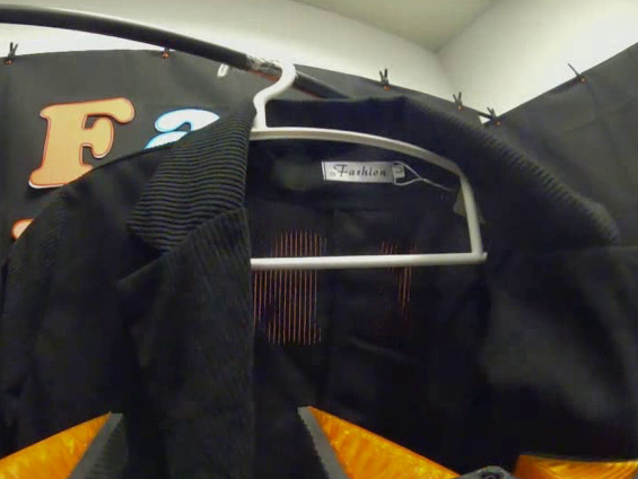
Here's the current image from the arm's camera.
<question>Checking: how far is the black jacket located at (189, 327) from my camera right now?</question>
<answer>167 mm</answer>
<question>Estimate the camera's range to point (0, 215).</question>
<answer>693 mm</answer>
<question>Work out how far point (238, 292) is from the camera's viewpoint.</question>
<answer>172 mm</answer>
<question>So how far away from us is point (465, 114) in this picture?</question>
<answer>1347 mm</answer>
